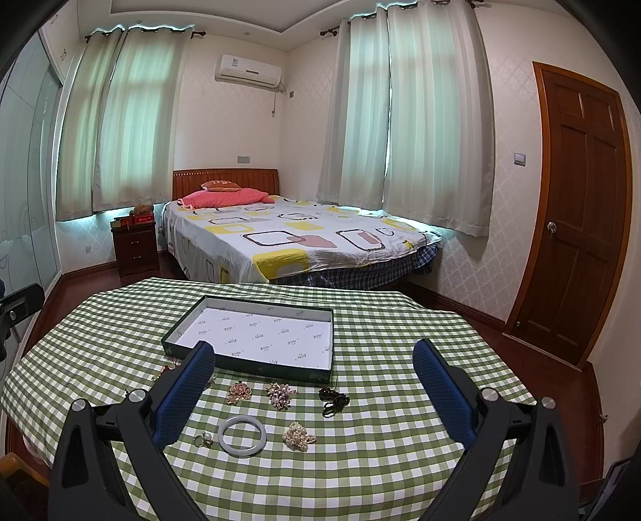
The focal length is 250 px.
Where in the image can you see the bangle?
[242,435]

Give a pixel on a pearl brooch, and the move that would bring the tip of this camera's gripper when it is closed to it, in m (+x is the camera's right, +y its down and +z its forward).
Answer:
[298,435], offset (-0.019, 0.178, 0.150)

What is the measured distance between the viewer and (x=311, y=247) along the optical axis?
0.966 m

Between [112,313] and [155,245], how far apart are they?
1.813 meters

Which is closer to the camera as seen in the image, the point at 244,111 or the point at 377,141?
the point at 377,141

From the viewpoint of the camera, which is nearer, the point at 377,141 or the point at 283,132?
the point at 377,141

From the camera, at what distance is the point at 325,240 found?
3.634 feet

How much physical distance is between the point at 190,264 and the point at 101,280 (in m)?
1.318

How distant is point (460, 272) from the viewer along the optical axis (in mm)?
1590

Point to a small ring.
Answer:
(200, 439)

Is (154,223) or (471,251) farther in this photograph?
(154,223)

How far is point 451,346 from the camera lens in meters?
0.502

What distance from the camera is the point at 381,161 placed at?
184.9 cm

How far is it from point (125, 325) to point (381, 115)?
2.175m

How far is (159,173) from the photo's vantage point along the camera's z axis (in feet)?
6.588

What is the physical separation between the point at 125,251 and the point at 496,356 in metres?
2.613

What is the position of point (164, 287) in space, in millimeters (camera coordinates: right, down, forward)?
(-470, 38, 685)

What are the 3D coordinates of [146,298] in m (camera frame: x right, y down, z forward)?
(-0.495, 0.068, 0.614)

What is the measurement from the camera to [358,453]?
26.8cm

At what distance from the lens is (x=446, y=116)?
4.210ft

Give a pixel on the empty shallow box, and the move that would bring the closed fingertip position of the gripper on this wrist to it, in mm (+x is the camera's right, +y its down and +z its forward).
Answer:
[256,367], offset (-96, 121, 265)
